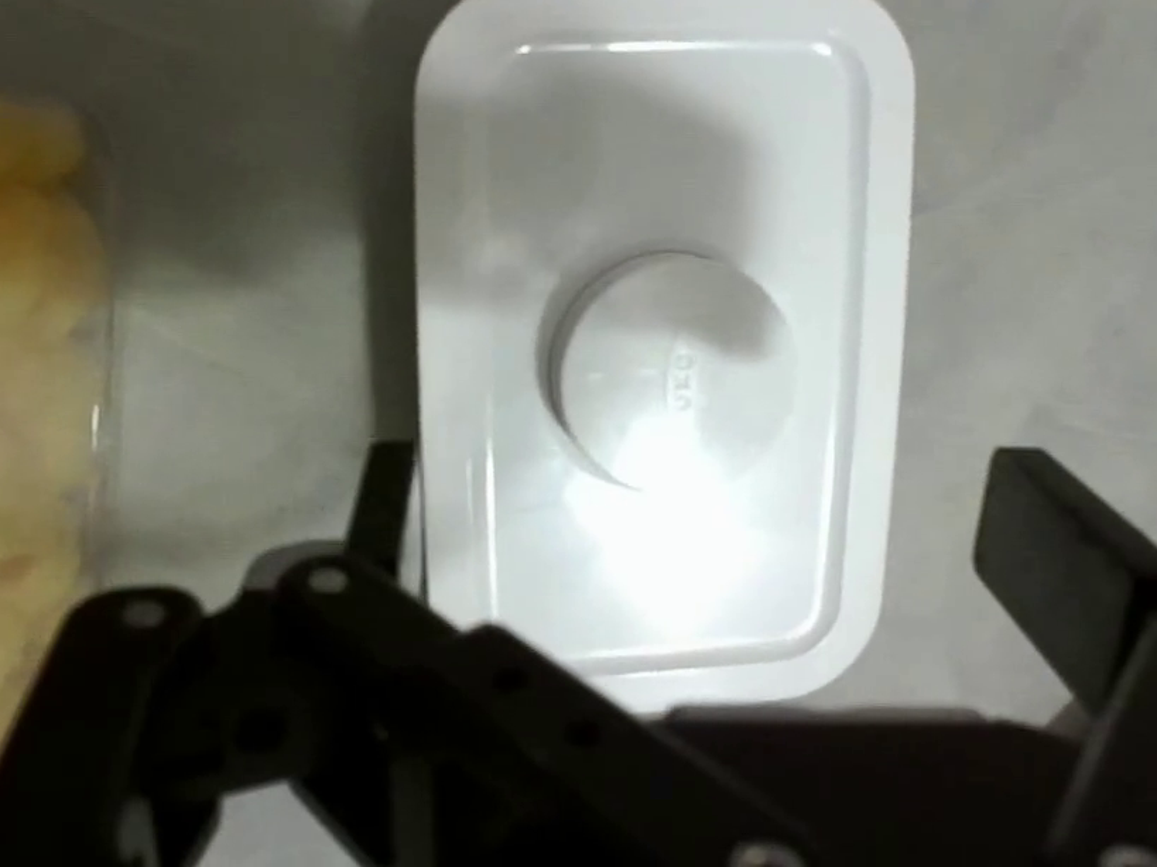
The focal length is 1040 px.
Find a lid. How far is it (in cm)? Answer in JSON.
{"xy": [661, 116], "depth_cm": 23.0}
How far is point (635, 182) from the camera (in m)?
0.23
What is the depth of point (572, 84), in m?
0.22
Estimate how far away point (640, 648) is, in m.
0.26
